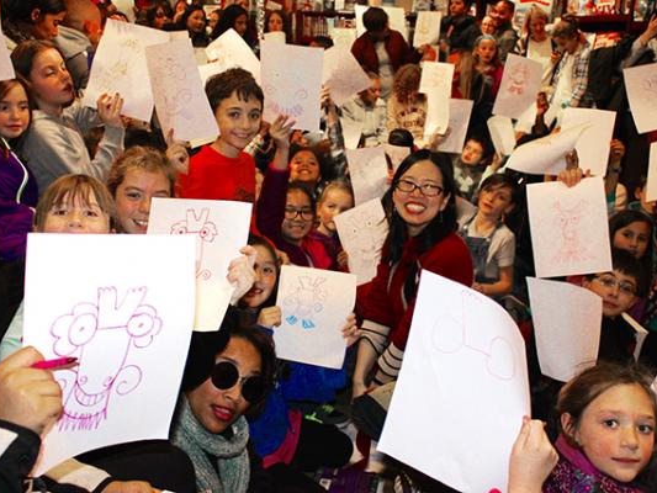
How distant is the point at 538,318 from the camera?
262 cm

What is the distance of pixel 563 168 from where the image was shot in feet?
12.1

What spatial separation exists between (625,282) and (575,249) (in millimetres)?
345

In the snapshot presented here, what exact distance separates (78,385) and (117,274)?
20cm

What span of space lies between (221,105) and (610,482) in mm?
2114

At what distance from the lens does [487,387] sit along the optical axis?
5.15 feet

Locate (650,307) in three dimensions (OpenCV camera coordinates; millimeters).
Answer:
(1633, 310, 4296)

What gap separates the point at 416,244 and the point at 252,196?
0.73 m

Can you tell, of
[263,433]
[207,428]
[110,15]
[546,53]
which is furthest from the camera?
[546,53]

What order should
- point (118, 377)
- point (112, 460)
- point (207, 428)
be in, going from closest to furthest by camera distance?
point (118, 377), point (112, 460), point (207, 428)

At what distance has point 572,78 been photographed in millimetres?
6549

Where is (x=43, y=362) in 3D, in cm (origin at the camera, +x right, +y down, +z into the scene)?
(-44, 18, 131)

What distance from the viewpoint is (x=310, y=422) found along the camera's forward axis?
3.34 m

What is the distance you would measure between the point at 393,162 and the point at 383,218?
78 centimetres

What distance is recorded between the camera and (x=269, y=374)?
8.62 ft

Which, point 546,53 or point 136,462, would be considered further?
point 546,53

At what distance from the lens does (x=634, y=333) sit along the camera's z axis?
347cm

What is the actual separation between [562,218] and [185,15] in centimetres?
478

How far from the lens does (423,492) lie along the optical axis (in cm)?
241

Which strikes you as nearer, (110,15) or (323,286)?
(323,286)

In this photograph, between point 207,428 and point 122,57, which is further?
point 122,57

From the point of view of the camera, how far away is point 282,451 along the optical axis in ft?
10.2

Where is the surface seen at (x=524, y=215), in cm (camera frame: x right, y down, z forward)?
(110, -18, 473)
